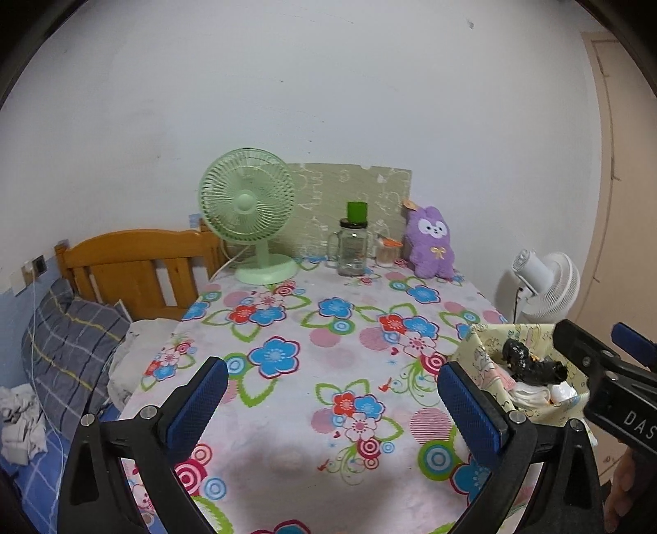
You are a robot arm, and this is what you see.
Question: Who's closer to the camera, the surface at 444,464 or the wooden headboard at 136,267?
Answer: The surface at 444,464.

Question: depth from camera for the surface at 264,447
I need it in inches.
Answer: 9.7 in.

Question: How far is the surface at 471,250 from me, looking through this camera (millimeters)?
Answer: 798 mm.

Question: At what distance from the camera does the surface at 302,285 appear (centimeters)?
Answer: 61.6 cm.

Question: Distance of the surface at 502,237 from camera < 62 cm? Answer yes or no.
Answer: No.

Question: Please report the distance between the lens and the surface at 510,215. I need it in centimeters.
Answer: 74.0 cm.

